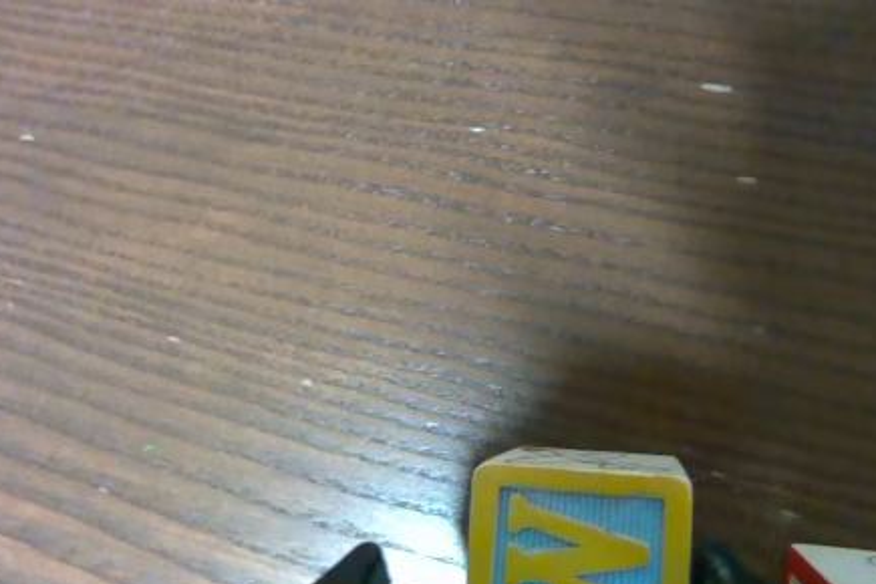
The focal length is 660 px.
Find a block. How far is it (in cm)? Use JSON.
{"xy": [580, 512], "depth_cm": 8.7}
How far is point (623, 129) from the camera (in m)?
0.12
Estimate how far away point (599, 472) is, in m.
0.09
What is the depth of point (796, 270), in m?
0.11
